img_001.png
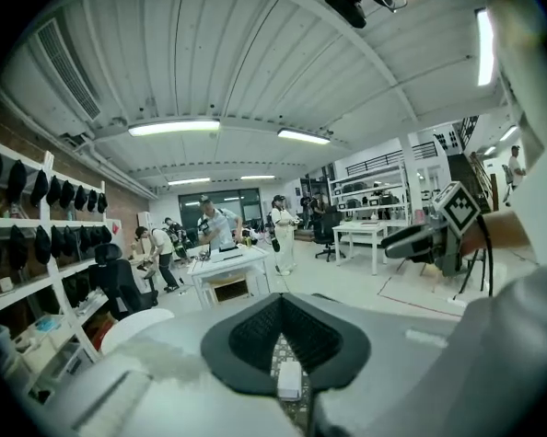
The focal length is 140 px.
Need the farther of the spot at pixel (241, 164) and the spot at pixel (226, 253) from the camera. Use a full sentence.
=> Of the spot at pixel (241, 164) and the spot at pixel (226, 253), the one with the larger depth is the spot at pixel (241, 164).
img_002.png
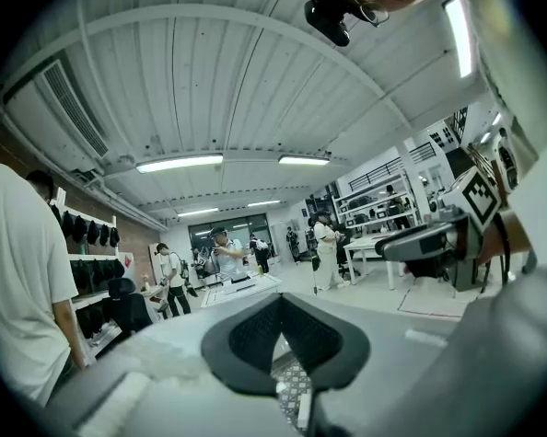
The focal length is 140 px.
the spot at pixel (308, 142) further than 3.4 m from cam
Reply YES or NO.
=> NO
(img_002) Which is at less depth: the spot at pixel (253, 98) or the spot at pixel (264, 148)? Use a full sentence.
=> From the camera's viewpoint, the closer of the spot at pixel (253, 98) and the spot at pixel (264, 148) is the spot at pixel (253, 98).
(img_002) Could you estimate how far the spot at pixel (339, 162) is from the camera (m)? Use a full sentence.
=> The spot at pixel (339, 162) appears at a camera distance of 3.35 m.
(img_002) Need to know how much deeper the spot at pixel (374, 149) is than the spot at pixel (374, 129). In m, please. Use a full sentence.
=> The depth of the spot at pixel (374, 149) exceeds that of the spot at pixel (374, 129) by 0.61 m.
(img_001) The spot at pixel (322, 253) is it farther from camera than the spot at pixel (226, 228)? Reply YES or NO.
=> YES
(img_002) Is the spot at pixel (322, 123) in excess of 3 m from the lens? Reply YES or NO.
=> NO
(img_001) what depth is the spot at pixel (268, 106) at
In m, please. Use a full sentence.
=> As far as I can tell, the spot at pixel (268, 106) is 1.82 m from the camera.
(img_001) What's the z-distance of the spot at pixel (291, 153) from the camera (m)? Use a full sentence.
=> From the lens, the spot at pixel (291, 153) is about 3.68 m away.
